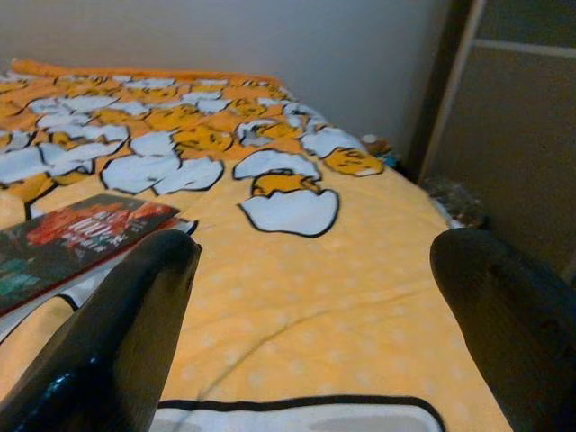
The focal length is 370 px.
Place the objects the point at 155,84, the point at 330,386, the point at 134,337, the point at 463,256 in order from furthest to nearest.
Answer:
1. the point at 155,84
2. the point at 330,386
3. the point at 463,256
4. the point at 134,337

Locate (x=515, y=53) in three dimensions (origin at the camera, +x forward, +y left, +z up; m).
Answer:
(1.008, -0.635, 0.446)

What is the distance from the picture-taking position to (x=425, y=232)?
0.43 metres

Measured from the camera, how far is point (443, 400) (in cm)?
25.2

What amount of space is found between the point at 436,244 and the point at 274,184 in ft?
1.34

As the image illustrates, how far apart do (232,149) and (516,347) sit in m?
0.59

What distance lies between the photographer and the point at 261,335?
0.916ft

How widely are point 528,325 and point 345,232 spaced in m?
0.35

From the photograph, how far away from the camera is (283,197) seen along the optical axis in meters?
0.47

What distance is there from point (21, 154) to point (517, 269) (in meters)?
0.65

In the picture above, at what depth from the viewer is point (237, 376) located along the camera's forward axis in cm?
24.9

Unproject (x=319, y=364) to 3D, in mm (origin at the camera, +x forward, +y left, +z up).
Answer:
(263, -23, -110)

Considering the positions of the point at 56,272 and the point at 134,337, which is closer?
the point at 134,337

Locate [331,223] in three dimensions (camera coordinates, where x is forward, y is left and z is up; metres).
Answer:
(0.425, -0.051, -0.012)

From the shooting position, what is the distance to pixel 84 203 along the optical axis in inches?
16.34

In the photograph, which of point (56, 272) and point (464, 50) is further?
point (464, 50)

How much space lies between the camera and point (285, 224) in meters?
0.42

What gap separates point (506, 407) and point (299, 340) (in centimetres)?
21.4

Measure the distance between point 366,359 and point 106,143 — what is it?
55.4 centimetres

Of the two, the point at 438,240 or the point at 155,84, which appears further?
the point at 155,84

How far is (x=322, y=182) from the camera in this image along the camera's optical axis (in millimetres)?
528

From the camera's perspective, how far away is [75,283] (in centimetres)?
28.4

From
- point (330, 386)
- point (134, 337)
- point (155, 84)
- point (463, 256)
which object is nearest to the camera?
point (134, 337)
